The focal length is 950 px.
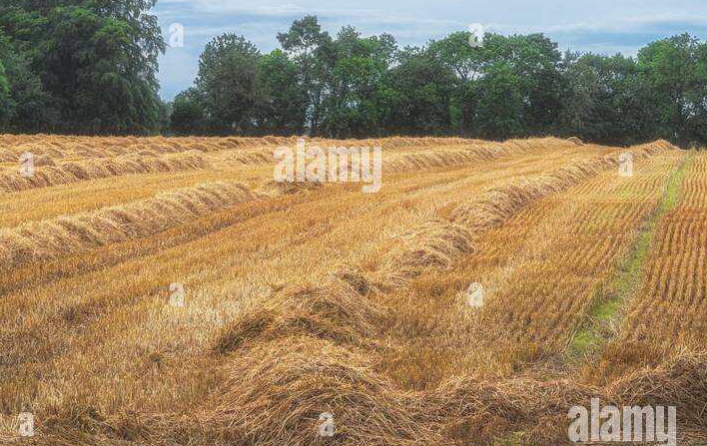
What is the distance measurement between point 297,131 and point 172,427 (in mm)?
72051

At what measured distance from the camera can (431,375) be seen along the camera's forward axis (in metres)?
9.64

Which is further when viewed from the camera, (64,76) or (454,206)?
(64,76)

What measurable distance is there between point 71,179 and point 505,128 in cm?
5400

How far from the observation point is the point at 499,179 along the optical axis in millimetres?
32321

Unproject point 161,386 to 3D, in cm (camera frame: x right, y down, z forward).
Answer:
(-186, 159, 921)

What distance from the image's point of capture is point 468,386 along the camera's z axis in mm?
8799

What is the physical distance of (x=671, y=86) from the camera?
79385mm

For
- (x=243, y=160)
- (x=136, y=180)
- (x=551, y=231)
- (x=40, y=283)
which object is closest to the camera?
(x=40, y=283)

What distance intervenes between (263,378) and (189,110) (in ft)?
223

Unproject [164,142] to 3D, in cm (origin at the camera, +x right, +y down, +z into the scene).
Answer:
(-912, -389, 4563)

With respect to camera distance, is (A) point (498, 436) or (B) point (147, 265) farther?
(B) point (147, 265)

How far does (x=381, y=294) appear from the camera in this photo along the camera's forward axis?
13.4m

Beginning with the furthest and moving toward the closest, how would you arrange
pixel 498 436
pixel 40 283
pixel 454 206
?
pixel 454 206 > pixel 40 283 > pixel 498 436

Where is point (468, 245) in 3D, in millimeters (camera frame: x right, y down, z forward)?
(2129, 424, 17711)

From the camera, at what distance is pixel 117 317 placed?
12.1 meters

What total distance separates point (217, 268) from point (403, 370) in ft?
21.9

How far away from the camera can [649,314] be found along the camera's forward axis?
40.1ft

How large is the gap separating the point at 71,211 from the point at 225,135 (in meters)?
53.9

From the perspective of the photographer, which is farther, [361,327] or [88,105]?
[88,105]

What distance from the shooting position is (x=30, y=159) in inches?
1180

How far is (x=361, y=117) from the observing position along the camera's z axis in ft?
257

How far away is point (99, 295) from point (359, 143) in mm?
40136
